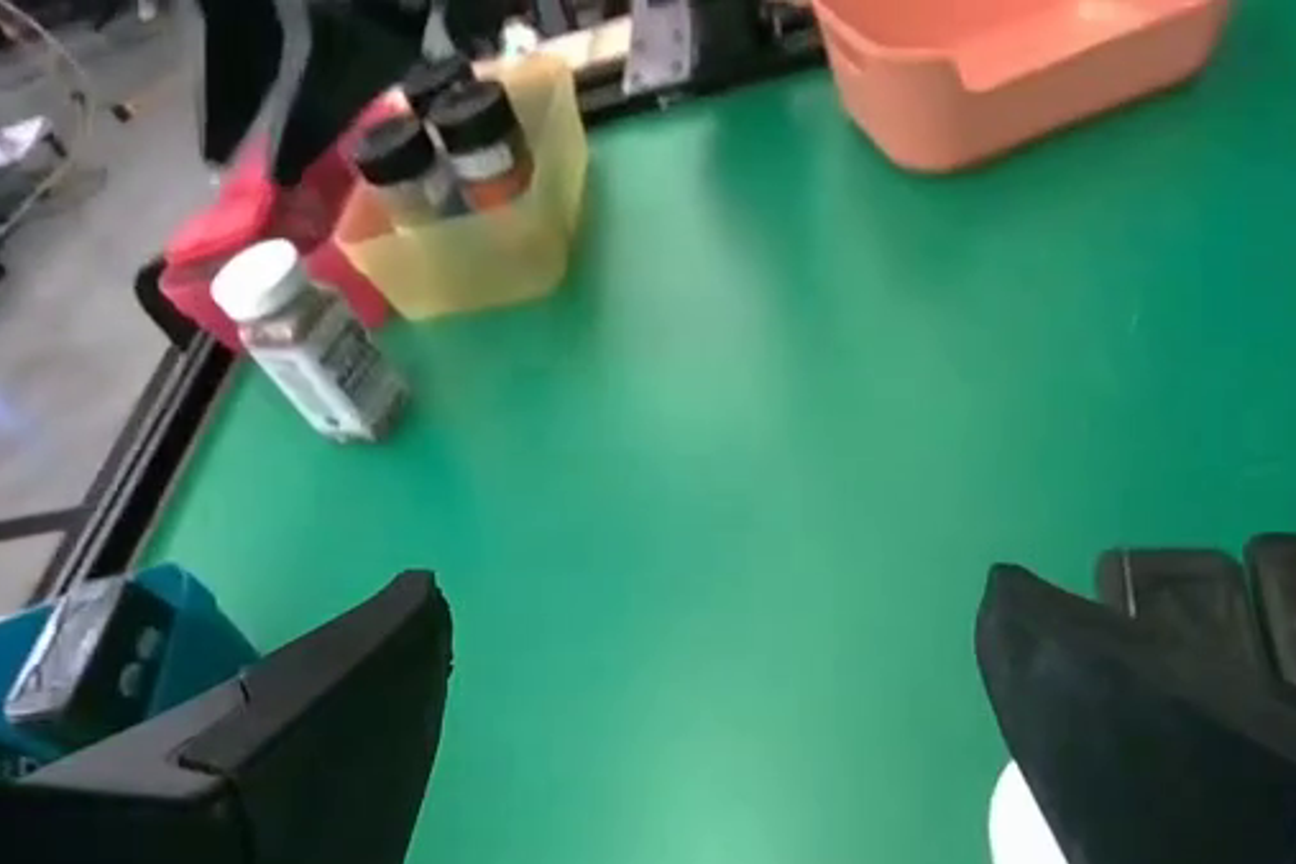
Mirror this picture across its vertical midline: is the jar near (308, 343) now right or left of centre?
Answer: right
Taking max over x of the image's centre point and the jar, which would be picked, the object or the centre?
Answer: the centre
